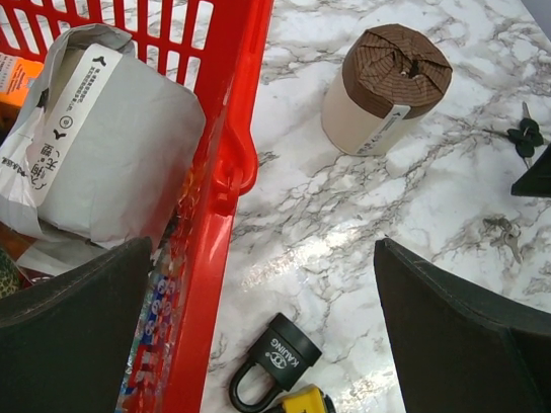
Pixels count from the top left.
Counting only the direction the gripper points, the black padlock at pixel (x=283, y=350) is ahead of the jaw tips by 4.4 cm.
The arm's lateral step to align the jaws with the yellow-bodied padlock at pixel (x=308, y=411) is 3.3 cm to the right.
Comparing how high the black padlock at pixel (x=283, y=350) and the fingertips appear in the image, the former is lower.
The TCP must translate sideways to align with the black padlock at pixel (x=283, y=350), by 1.1 cm to the right.
